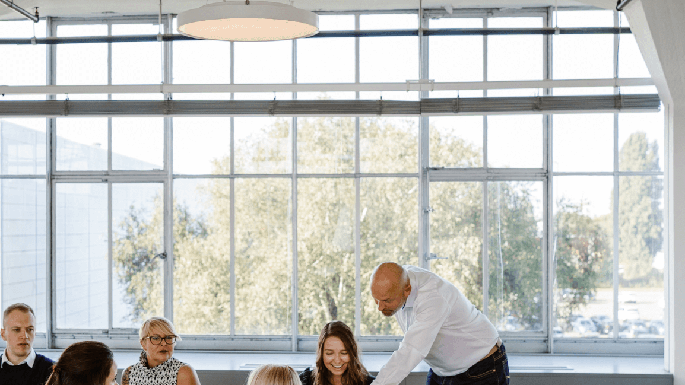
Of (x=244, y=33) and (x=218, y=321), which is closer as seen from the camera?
(x=244, y=33)

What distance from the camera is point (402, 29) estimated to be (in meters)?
8.37

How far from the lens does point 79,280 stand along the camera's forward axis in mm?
8183

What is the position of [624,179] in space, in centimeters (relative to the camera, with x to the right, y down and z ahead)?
(283, -12, 833)

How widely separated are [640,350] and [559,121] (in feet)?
8.10

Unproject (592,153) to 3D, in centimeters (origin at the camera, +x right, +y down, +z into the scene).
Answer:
(253, -39, 839)

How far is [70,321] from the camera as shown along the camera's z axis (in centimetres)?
815

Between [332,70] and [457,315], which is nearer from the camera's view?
[457,315]

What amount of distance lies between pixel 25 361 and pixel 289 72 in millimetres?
4513

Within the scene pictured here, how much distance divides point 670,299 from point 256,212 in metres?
3.98

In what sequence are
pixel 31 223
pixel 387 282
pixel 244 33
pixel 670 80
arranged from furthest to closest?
pixel 31 223 > pixel 670 80 > pixel 387 282 > pixel 244 33

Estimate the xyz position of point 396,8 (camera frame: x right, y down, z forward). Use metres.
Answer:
(0.55, -1.94, 8.49)

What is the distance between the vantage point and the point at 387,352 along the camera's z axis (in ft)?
27.0

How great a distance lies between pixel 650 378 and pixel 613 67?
3.23 m

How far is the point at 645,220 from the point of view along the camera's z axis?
8.30 m

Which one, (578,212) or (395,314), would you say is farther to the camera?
(578,212)

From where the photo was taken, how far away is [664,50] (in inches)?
270

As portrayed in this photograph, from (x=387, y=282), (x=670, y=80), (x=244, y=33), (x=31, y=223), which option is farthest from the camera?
(x=31, y=223)

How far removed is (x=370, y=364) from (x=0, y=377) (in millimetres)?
3626

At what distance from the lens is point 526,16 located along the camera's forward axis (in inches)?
339

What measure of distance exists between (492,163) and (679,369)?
8.69ft

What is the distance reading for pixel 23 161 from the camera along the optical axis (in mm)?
8199

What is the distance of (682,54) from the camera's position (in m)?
6.81
